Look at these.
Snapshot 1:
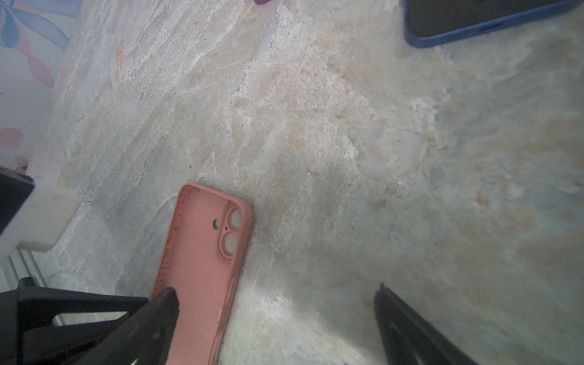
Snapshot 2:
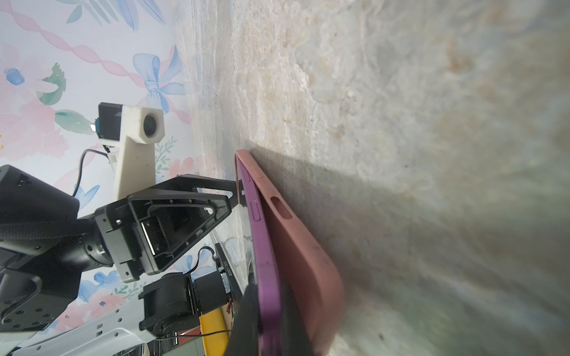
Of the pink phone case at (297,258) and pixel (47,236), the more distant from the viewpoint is pixel (47,236).
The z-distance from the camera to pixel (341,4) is 0.078 meters.
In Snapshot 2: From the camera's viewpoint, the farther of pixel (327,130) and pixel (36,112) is pixel (36,112).
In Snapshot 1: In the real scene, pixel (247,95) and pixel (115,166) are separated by 0.189 meters, point to point.
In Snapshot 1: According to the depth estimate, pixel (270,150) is 0.150 meters from the camera.
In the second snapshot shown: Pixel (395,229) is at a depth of 0.079 meters.
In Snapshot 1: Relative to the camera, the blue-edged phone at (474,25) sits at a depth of 0.100 meters.
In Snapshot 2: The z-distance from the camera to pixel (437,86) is 0.059 meters.
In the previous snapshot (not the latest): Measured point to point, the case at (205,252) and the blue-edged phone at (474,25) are 0.207 meters apart.
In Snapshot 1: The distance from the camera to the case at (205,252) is 0.164 meters.
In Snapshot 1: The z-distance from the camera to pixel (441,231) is 0.101 meters.
